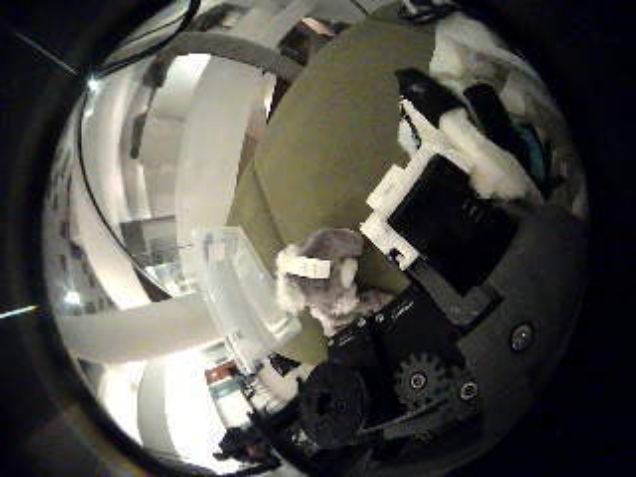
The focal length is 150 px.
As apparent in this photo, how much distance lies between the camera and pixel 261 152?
1.353ft

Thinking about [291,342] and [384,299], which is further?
[291,342]

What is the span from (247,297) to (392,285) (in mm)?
330

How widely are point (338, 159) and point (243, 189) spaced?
0.431m

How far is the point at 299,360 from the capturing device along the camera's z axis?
45.8cm

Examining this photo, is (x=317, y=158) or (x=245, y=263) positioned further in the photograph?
(x=245, y=263)

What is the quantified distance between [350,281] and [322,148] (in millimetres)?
238

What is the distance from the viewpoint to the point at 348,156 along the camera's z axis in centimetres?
22.6

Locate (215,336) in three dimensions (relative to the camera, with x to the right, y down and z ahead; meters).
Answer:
(-0.959, 0.971, 1.077)

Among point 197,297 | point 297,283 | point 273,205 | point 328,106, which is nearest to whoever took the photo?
point 297,283

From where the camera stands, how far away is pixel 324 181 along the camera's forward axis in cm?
26.6

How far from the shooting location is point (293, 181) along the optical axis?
32.7cm

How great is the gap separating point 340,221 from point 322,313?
0.148 metres

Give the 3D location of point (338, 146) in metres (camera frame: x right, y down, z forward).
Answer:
(0.039, -0.154, 0.235)

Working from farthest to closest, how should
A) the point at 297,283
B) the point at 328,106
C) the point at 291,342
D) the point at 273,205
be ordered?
the point at 291,342
the point at 273,205
the point at 328,106
the point at 297,283

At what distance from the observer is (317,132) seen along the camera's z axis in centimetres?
26.2

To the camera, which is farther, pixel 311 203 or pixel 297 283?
pixel 311 203

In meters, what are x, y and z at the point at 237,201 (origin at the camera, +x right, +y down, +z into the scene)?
(-0.339, -0.144, 0.593)

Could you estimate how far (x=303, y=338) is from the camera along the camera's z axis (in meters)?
0.401

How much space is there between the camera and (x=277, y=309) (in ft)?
1.207

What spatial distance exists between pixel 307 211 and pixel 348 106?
21.8 cm

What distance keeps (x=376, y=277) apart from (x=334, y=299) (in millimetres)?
74

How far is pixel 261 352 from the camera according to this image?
26.2 cm
